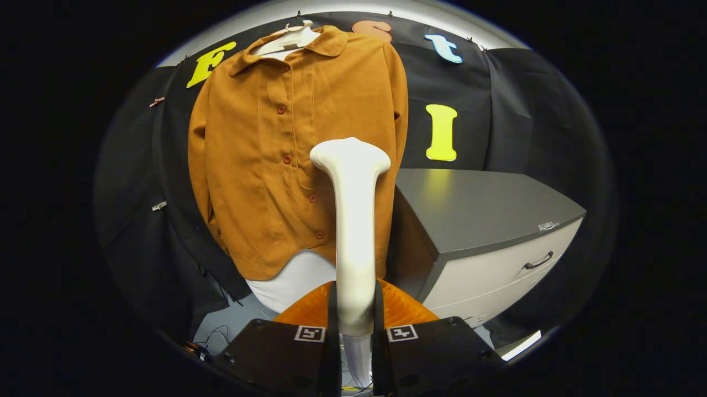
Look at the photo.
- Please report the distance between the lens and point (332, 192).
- It's roughly 0.289 m from the lens.
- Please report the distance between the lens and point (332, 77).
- It's roughly 0.217 m from the lens.
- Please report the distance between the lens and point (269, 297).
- It's roughly 0.370 m from the lens.
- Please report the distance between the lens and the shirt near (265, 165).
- It's roughly 0.270 m from the lens.
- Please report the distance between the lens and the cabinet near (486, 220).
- It's roughly 0.189 m from the lens.
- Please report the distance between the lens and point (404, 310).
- It's roughly 0.089 m from the lens.
